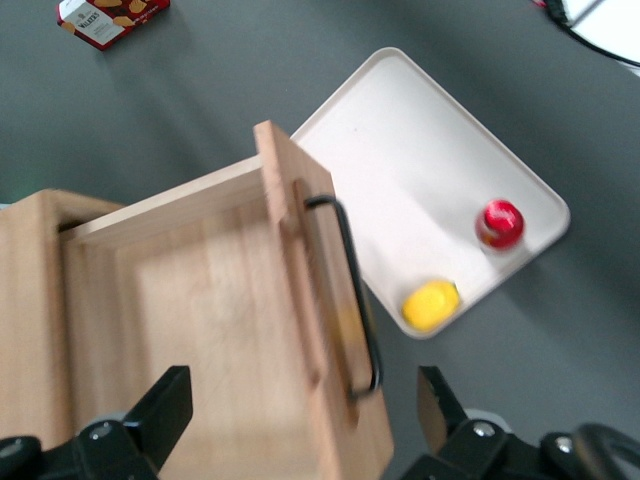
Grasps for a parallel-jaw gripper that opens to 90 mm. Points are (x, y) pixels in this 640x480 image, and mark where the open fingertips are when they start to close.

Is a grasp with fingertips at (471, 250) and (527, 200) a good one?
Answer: Yes

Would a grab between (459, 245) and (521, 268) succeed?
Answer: No

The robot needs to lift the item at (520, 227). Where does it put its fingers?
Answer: [[468, 218], [533, 237]]

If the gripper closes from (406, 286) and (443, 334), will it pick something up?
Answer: Yes

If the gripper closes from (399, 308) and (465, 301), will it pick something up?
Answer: Yes

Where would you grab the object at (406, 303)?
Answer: [[415, 283], [450, 325]]

